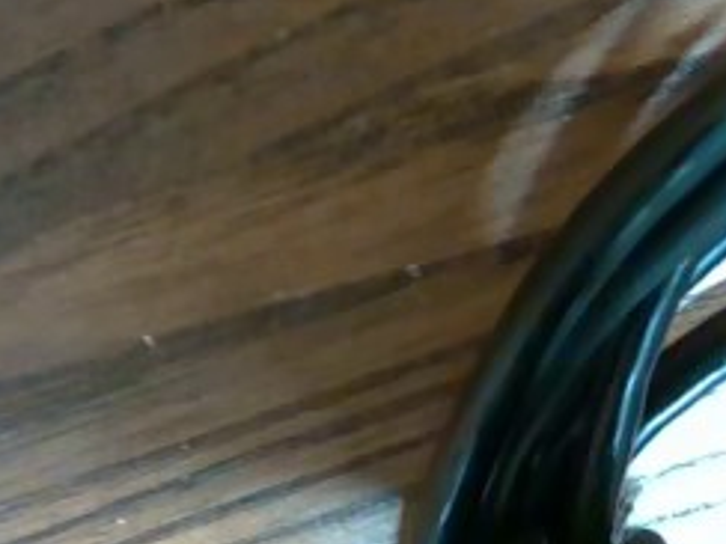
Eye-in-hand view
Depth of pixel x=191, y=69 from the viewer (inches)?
3.2 in.
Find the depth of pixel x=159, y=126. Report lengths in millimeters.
84 mm.
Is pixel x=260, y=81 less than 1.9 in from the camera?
Nope.
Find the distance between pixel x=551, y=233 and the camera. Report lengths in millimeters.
85 mm.
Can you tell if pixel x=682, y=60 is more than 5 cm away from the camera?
Yep.
